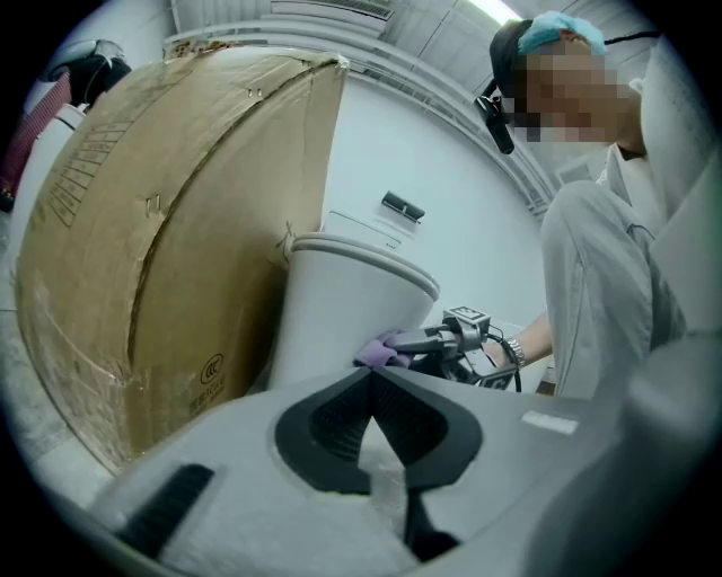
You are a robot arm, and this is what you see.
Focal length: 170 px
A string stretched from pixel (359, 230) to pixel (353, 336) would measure 56.6 cm.
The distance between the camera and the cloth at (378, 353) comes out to 23.4 cm.
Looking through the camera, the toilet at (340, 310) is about 26.9 cm away.
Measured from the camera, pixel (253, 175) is 14.1 cm away.
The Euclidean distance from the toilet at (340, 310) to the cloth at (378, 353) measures 9.0 cm.
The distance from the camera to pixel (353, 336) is 27.1 cm.
